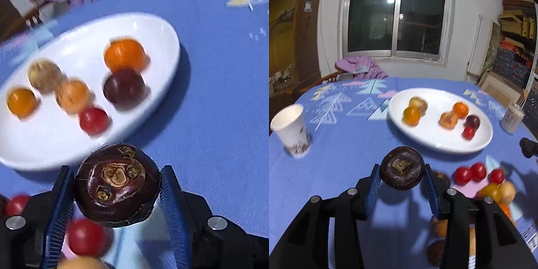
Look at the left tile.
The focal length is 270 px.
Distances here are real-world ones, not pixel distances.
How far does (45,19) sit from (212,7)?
1.26m

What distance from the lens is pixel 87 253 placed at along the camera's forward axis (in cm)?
17.6

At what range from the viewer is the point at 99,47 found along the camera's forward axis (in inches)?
14.42

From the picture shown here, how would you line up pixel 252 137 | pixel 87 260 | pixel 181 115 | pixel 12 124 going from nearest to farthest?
pixel 87 260, pixel 252 137, pixel 181 115, pixel 12 124

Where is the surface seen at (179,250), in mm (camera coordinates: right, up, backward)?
(15, -37, -79)

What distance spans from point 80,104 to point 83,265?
172 millimetres

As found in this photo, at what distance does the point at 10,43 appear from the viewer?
1.933 feet

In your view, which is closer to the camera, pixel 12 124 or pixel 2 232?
pixel 2 232

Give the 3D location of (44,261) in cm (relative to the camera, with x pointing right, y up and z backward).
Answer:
(-2.5, -3.7, -6.6)

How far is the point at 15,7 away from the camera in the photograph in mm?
1347

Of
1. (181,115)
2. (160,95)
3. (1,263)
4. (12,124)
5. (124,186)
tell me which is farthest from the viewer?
(12,124)

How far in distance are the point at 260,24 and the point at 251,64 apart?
0.08m

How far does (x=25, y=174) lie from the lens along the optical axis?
27.6cm

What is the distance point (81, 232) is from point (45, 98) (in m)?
0.22

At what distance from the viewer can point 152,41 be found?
0.31m

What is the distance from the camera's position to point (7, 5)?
4.178ft

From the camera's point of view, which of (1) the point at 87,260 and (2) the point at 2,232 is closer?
(2) the point at 2,232

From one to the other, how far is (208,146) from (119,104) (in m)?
0.09

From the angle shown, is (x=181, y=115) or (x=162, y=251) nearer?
(x=162, y=251)

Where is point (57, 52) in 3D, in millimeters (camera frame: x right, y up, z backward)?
(-119, 125, -386)

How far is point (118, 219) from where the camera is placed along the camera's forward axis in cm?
10.9

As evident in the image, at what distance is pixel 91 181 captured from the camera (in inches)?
4.45

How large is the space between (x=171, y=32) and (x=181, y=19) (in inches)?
3.74
